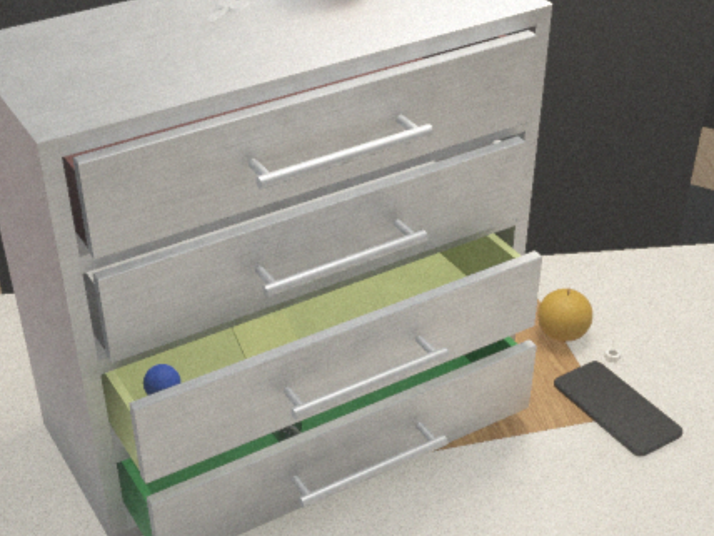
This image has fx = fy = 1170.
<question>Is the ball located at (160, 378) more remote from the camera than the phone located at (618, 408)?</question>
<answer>No</answer>
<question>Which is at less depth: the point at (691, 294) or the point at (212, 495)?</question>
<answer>The point at (212, 495)</answer>
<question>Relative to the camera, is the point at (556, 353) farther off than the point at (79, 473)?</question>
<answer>Yes</answer>
